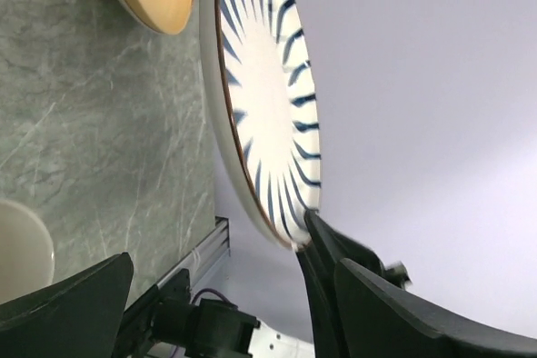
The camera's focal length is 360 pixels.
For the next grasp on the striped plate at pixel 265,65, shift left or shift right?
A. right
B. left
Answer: A. right
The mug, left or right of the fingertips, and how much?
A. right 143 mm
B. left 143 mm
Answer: B. left 143 mm
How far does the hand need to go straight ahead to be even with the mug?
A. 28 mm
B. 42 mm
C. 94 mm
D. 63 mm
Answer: B. 42 mm
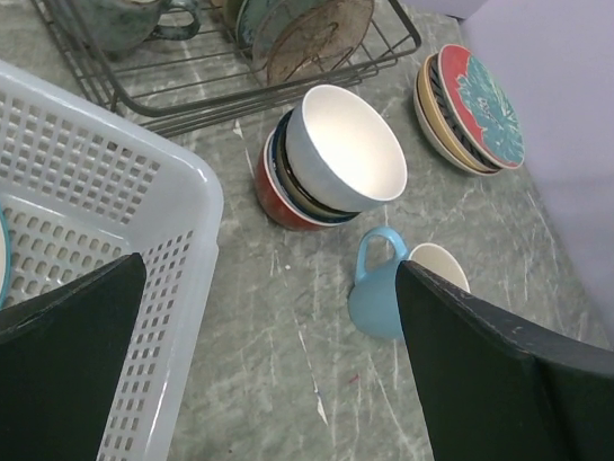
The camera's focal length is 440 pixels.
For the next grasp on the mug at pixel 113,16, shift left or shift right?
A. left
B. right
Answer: A. left
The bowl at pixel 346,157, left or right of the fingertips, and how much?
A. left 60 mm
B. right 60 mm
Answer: B. right 60 mm
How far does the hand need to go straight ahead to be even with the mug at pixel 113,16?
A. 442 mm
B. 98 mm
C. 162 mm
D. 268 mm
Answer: D. 268 mm
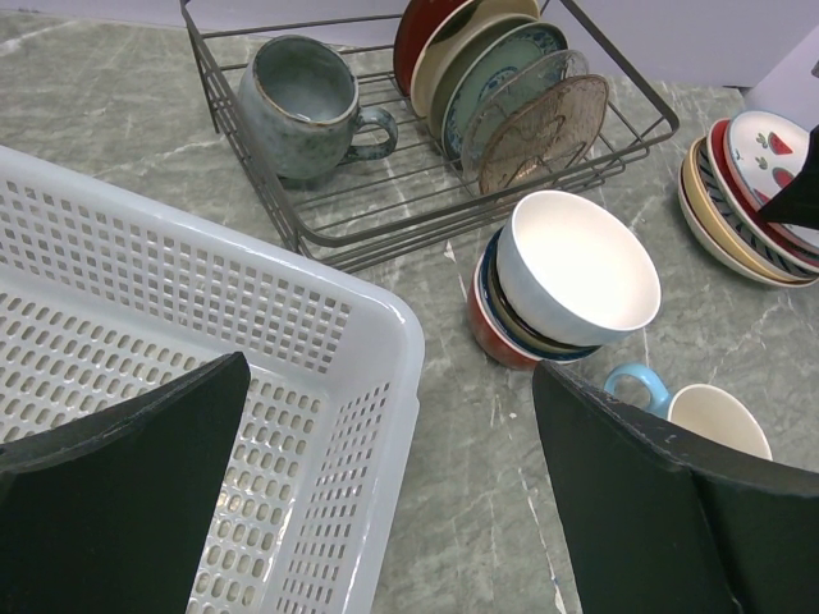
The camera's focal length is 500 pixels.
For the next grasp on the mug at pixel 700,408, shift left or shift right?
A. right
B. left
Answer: A. right
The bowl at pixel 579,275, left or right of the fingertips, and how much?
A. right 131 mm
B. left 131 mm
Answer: A. right 131 mm
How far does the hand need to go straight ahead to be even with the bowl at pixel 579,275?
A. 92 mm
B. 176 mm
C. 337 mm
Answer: B. 176 mm
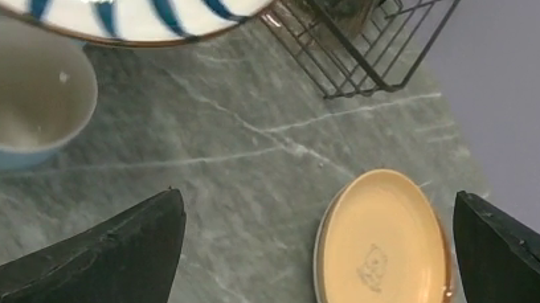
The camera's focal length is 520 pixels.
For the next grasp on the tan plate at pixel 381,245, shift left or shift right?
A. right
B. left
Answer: A. right
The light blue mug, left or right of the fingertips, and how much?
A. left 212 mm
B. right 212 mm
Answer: A. left 212 mm
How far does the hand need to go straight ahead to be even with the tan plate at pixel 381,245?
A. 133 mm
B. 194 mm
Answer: B. 194 mm
